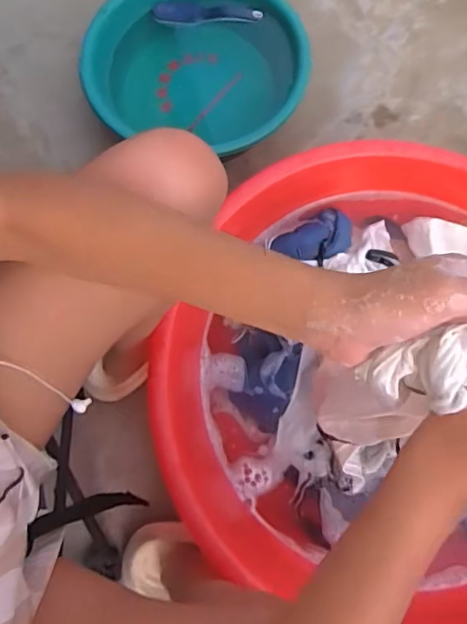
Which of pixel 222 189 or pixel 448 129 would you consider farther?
pixel 448 129

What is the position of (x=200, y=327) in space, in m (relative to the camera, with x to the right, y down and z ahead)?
(-0.045, 0.014, 0.695)

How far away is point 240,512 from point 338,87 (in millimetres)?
688

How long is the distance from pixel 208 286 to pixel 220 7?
691 mm

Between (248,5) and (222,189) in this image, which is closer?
(222,189)

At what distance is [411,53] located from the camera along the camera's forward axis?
864mm

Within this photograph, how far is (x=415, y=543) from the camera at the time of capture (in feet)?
0.858

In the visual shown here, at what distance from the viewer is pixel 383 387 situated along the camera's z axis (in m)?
0.270

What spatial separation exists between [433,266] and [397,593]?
0.153 meters

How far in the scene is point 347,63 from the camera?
854 millimetres

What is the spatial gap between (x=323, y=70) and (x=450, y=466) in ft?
2.584

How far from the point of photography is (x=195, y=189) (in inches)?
13.92

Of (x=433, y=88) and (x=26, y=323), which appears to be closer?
(x=26, y=323)

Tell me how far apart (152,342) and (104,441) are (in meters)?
0.245

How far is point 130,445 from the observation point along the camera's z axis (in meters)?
0.778

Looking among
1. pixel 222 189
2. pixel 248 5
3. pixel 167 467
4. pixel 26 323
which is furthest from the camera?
pixel 248 5

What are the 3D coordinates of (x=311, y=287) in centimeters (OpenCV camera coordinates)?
(4.1, -1.5, 26.3)

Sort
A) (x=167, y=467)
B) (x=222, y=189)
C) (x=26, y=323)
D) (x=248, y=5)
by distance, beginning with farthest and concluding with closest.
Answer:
(x=248, y=5), (x=167, y=467), (x=26, y=323), (x=222, y=189)

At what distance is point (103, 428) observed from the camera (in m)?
0.785

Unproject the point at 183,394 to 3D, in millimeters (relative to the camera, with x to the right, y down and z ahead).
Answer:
(-61, 95, 654)

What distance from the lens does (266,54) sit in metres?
0.770

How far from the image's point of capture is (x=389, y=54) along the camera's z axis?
0.861 m

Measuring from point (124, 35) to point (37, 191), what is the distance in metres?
0.629
